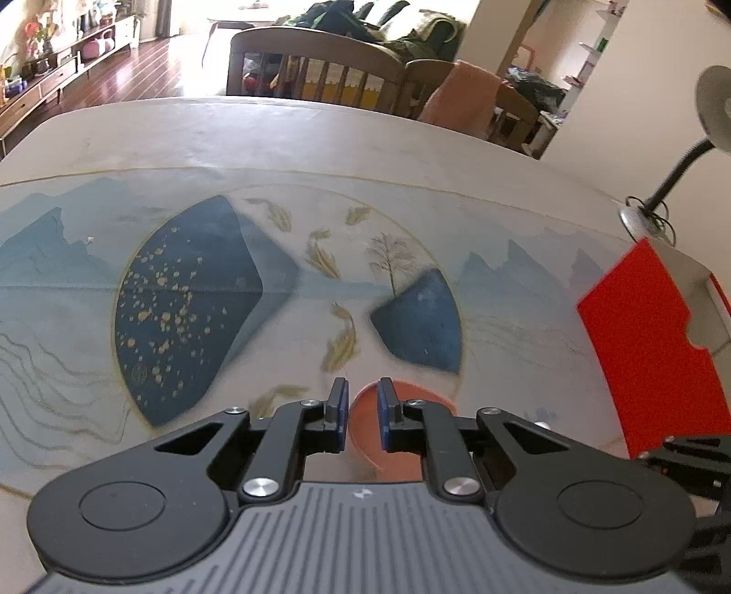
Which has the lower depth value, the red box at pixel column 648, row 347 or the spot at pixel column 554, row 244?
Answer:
The red box at pixel column 648, row 347.
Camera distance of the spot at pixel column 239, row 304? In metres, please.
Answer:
About 0.211 m.
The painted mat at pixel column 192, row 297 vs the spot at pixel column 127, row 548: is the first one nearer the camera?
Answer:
Nope.
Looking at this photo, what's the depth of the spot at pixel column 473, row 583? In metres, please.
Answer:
About 0.034 m.
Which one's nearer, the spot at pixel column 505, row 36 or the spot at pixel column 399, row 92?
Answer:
The spot at pixel column 399, row 92.
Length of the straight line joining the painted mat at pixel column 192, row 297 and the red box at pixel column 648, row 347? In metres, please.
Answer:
About 0.356 m.
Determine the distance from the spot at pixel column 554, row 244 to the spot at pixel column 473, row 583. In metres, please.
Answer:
About 0.408 m.
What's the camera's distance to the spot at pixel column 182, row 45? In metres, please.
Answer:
About 2.601 m.
